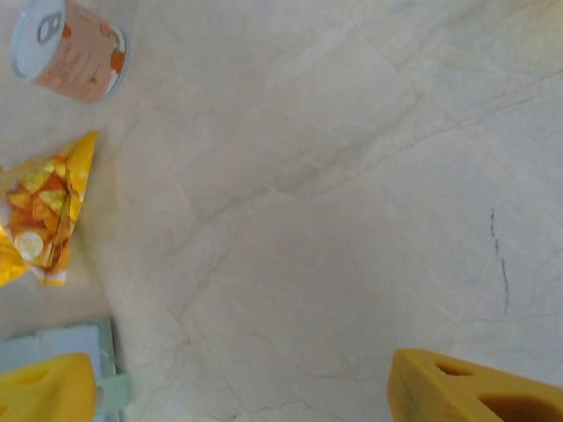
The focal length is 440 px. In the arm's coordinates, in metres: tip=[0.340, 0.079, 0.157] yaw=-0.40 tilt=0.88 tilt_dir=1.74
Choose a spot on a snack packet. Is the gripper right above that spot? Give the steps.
Snack packet: pixel (20, 230)
Where the gripper would land: (406, 344)
Gap right in the picture ≈ -0.247 m
Gap up in the picture ≈ 0.077 m
Picture right, in the arm's axes = (cos(yaw), sin(yaw)) = (cos(-0.40), sin(-0.40)) = (0.921, -0.389)
Picture up, in the arm's axes = (-sin(yaw), cos(yaw)) = (0.389, 0.921)
Move = gap right × picture right + gap up × picture up = -0.247 × (0.921, -0.389) + 0.077 × (0.389, 0.921) = (-0.198, 0.167) m
Goal = tip + move = (0.340, 0.079) + (-0.198, 0.167) = (0.142, 0.246) m
Length of the move = √((-0.198)² + 0.167²) = 0.259 m
Lined up (within 0.02 m)? 0.259 ≥ 0.02, so no
